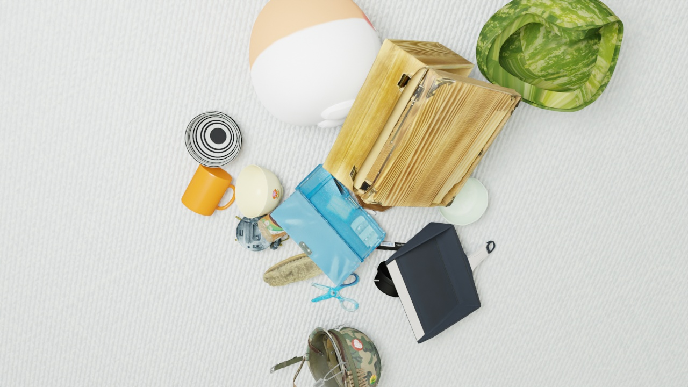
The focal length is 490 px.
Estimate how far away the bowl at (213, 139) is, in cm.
108.1
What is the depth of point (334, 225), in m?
1.086
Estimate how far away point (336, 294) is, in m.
1.211
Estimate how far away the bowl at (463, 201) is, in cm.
114.0
